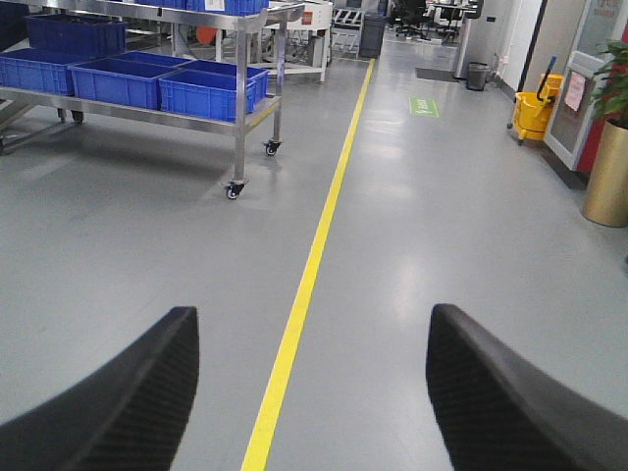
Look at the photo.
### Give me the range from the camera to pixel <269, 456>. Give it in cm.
approx. 124.2 cm

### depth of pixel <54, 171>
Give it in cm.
approx. 260.0 cm

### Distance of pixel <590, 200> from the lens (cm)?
approx. 277.2 cm

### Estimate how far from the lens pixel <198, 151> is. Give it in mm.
approx. 3089 mm

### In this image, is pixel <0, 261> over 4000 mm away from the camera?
no

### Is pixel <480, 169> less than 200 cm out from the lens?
no

